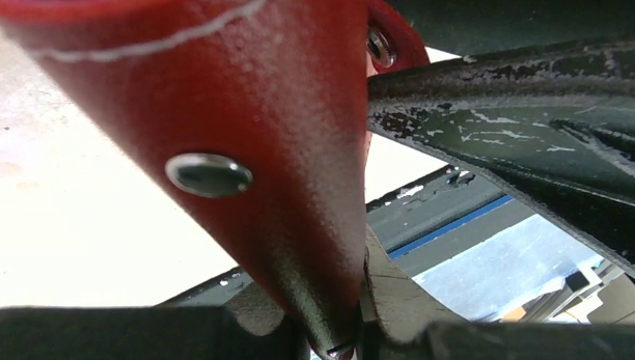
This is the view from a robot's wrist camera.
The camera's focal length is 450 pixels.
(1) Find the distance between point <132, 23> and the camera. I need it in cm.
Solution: 3.5
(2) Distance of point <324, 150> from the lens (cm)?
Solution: 5.5
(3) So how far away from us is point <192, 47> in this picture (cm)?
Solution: 3.8
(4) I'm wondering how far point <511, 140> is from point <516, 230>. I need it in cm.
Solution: 27.8
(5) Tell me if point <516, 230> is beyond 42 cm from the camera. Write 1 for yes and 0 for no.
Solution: 0
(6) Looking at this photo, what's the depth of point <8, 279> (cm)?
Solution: 14.2
